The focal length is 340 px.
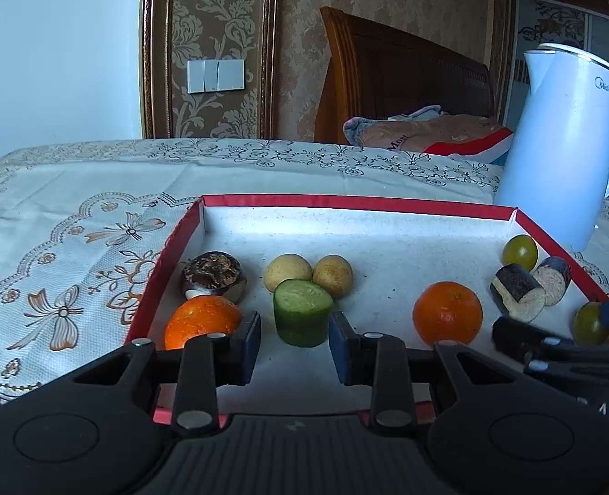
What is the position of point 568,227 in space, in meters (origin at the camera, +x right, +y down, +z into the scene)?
(0.312, -0.021, 0.312)

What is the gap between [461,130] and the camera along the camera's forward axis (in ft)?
4.297

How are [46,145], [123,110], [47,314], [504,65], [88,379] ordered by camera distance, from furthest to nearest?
[504,65], [123,110], [46,145], [47,314], [88,379]

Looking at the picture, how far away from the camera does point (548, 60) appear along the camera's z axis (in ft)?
0.866

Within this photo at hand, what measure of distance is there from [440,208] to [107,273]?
29.6cm

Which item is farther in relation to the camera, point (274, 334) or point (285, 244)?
point (285, 244)

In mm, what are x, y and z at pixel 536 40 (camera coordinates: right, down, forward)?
(2395, -2084, 2374)

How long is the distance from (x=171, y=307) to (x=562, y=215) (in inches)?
15.88

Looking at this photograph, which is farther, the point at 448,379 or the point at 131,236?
the point at 131,236

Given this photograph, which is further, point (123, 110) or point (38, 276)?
point (123, 110)

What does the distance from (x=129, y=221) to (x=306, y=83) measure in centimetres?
100.2

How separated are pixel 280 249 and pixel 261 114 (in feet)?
2.738

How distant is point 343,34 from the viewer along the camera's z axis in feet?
3.328

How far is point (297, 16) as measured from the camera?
958 millimetres

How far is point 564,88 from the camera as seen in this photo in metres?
0.261

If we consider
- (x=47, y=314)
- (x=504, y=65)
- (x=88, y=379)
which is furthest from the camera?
(x=504, y=65)

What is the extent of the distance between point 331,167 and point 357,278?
0.254m

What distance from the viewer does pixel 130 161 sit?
0.447 m

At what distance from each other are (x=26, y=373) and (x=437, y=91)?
1.827 m

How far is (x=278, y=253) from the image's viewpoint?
0.271 metres

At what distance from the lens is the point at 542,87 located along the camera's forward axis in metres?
0.287

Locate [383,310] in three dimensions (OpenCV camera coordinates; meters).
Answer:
(0.053, 0.042, 0.223)

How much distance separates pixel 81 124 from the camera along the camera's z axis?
0.692 m
